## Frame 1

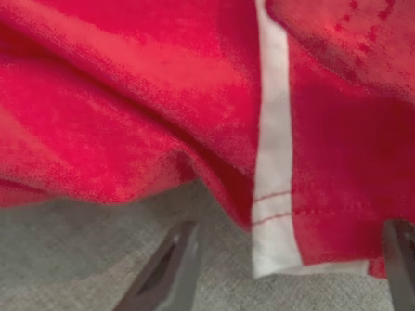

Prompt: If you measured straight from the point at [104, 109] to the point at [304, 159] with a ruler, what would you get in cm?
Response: around 4 cm

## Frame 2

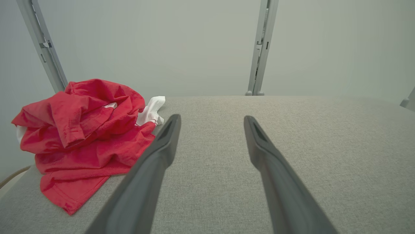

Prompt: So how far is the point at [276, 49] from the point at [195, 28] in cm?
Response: around 41 cm

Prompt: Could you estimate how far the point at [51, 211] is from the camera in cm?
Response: around 21 cm

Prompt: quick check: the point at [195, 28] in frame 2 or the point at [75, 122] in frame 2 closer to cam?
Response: the point at [75, 122] in frame 2

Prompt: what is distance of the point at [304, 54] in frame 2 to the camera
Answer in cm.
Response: around 80 cm

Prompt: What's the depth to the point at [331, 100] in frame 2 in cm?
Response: around 52 cm

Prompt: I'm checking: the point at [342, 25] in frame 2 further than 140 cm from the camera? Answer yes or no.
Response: no

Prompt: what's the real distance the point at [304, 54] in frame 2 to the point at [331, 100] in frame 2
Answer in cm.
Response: around 39 cm

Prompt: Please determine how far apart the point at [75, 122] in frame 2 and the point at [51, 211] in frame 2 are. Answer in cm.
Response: around 13 cm

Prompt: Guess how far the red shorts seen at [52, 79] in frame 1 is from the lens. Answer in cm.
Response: around 10 cm

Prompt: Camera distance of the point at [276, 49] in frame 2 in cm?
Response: around 78 cm

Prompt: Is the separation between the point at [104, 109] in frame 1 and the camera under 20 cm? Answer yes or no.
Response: yes

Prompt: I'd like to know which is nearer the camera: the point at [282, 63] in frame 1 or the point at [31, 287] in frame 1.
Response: the point at [282, 63] in frame 1

